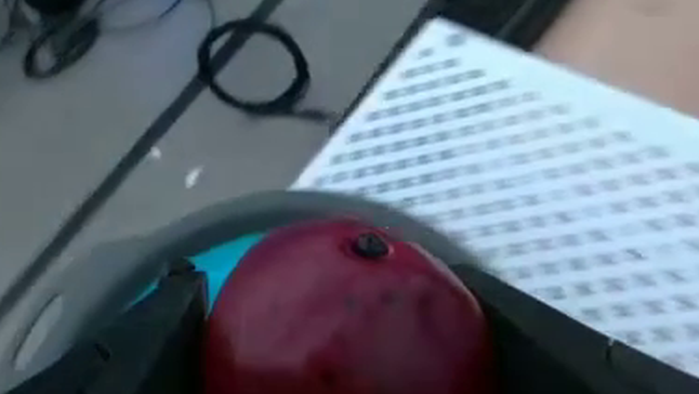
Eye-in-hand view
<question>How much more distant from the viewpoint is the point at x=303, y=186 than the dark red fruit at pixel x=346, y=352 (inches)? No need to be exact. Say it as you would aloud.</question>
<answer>Ten inches.</answer>
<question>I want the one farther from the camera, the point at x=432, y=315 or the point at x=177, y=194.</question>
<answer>The point at x=177, y=194.</answer>
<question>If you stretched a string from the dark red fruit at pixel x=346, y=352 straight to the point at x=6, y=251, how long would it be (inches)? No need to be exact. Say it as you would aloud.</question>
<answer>Seventy-nine inches.</answer>
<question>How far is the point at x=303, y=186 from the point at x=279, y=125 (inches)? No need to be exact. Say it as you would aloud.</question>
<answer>Fifty-three inches.</answer>
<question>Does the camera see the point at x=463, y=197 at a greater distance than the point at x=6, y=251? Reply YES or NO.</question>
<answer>NO.</answer>
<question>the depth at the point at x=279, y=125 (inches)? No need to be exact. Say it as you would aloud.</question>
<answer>Sixty-five inches.</answer>
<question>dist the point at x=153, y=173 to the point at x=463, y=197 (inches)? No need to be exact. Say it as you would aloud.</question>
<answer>Sixty-one inches.</answer>
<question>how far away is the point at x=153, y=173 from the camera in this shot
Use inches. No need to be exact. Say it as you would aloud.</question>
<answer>Sixty-eight inches.</answer>
